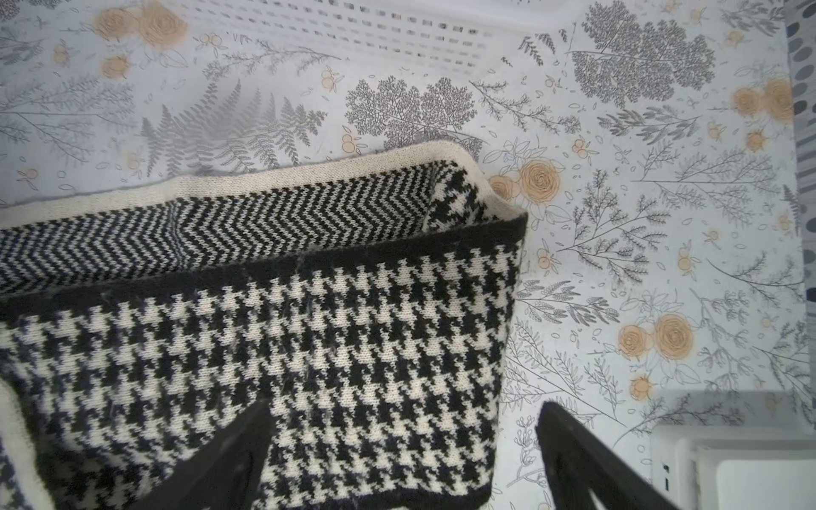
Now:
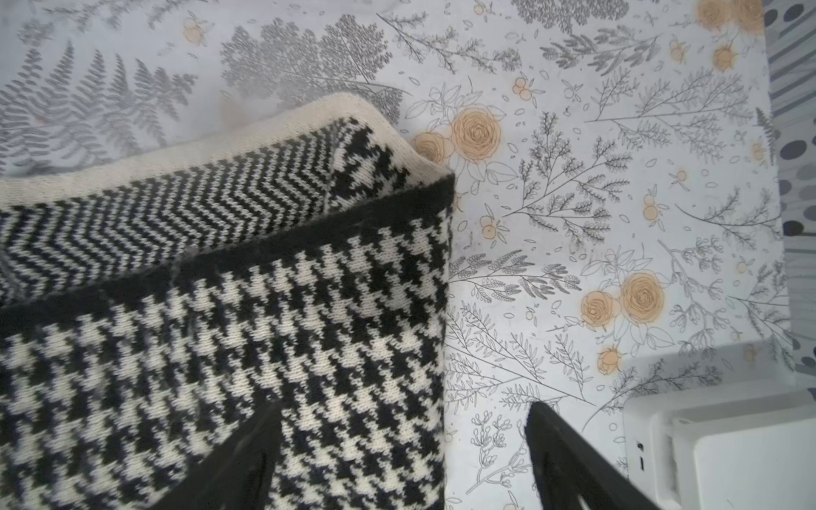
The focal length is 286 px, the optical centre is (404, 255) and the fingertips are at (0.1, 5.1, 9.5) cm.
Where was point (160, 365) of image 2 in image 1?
[279, 334]
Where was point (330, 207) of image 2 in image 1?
[429, 227]
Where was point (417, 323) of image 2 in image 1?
[490, 327]
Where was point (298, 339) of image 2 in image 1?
[393, 327]
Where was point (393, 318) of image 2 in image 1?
[473, 320]
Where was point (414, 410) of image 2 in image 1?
[479, 400]
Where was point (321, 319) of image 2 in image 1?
[414, 313]
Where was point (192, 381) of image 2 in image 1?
[305, 350]
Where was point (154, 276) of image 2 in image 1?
[283, 262]
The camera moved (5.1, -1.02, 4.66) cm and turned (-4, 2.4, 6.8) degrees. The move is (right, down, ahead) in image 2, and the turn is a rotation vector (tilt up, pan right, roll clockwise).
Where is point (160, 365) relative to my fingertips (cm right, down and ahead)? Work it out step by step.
In image 1: (279, 334)
Lens distortion: small
Without the rotation = (279, 334) rotated by (4, -2.4, -6.8) degrees = (276, 329)
Parallax in x = 276 - 160 = 116 px
Pixels from centre = 276 - 404 = -128 px
Depth = (focal length · move right - pixels from centre · move ahead) / parallax = (286 · 5.1 - (-128) · 4.66) / 116 = (1458.6 - (-596.48)) / 116 = 2055.08 / 116 = 17.7 cm
Right of the camera ≈ -15.1 cm
Down from the camera ≈ 6.4 cm
From the fingertips = (right, down, depth) - fingertips = (-15.1, 6.4, 17.7) - (0.1, 5.1, 9.5) = (-15.2, 1.3, 8.2) cm
Between the fingers? no
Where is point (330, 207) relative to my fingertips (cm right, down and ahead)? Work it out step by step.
In image 1: (429, 227)
Lens distortion: small
Without the rotation = (429, 227) rotated by (4, -2.4, -6.8) degrees = (412, 205)
Parallax in x = 412 - 330 = 82 px
Pixels from centre = 412 - 404 = 8 px
Depth = (focal length · move right - pixels from centre · move ahead) / parallax = (286 · 5.1 - 8 · 4.66) / 82 = (1458.6 - 37.28) / 82 = 1421.32 / 82 = 17.3 cm
Right of the camera ≈ -4.4 cm
Down from the camera ≈ -2.7 cm
From the fingertips = (right, down, depth) - fingertips = (-4.4, -2.7, 17.3) - (0.1, 5.1, 9.5) = (-4.5, -7.8, 7.8) cm
Between the fingers? no
